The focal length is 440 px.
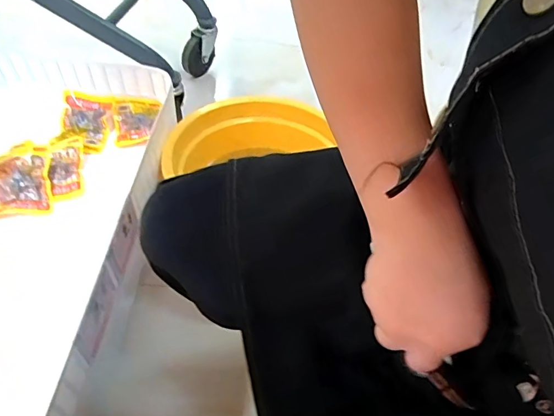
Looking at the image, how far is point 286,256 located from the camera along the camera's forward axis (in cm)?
40.9

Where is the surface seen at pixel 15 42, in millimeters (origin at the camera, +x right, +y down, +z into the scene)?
(-667, -415, 1210)

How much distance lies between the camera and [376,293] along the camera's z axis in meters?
0.277

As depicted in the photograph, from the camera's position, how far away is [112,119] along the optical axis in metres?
0.755

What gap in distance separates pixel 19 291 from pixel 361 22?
0.521 metres

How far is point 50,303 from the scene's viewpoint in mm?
561

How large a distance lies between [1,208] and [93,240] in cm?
12.6

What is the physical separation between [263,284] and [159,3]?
36.45 inches

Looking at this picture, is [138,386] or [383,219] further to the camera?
[138,386]

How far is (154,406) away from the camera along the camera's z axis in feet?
1.867

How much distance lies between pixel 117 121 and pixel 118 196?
5.74 inches

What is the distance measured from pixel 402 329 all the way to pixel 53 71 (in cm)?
76.4

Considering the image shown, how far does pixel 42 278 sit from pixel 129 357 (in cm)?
15.2

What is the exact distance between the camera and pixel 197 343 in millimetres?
616

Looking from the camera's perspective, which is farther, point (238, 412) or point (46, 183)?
point (46, 183)

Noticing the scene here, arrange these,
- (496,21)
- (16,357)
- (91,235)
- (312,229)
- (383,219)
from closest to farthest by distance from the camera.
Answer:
(496,21) < (383,219) < (312,229) < (16,357) < (91,235)

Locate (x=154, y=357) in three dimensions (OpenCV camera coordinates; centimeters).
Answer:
(-16.8, 20.7, 60.1)

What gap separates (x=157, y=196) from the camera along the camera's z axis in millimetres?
421

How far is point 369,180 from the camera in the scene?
25.4cm

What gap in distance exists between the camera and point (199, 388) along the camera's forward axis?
0.587 m

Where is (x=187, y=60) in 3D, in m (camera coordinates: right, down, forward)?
(-0.192, -0.318, 1.012)

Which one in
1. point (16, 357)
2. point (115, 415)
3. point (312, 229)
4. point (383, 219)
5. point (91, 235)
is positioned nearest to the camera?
point (383, 219)

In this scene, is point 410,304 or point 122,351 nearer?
point 410,304
